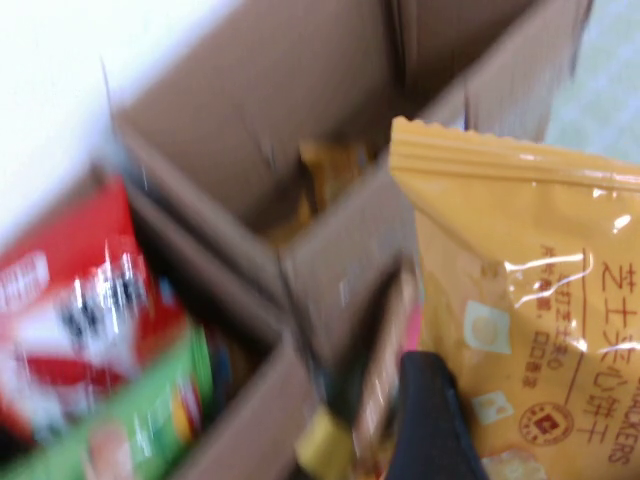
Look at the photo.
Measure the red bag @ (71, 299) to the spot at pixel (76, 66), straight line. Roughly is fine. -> 14 cm.
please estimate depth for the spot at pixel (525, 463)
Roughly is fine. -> 10 cm.
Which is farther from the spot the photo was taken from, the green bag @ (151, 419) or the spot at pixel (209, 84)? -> The spot at pixel (209, 84).
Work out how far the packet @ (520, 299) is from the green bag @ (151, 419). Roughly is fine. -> 29 cm.
